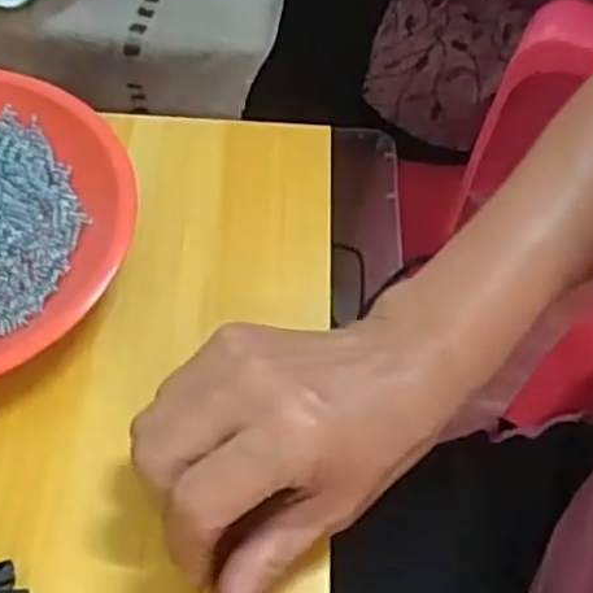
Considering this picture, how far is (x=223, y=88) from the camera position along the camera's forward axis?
57.7cm

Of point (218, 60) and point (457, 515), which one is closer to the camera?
point (457, 515)

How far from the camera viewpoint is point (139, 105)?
2.051 feet

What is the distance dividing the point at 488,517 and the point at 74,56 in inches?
15.64

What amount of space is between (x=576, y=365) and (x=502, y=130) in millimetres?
207

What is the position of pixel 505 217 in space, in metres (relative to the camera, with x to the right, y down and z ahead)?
(0.087, -0.033, 0.363)

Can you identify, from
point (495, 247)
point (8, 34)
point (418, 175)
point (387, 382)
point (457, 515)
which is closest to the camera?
point (387, 382)

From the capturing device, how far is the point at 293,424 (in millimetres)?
284

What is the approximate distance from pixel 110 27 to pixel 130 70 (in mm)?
38

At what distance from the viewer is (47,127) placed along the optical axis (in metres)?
0.424

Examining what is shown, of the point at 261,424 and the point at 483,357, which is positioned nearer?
the point at 261,424

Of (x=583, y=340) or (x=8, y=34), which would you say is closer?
(x=583, y=340)

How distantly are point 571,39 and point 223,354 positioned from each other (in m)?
0.374

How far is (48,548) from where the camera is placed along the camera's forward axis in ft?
1.033

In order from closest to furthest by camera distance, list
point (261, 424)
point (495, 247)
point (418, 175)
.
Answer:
1. point (261, 424)
2. point (495, 247)
3. point (418, 175)

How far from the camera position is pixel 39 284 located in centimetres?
37.7

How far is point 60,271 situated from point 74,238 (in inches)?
0.82

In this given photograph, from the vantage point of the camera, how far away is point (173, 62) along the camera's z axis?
559mm

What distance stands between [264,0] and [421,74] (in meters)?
0.148

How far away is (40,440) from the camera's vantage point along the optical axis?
13.34 inches

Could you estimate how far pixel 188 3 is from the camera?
566 millimetres

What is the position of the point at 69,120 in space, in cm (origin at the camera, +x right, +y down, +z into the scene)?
(-11.7, -9.0, 42.4)

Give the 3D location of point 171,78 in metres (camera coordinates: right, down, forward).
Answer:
(-0.087, -0.150, 0.579)
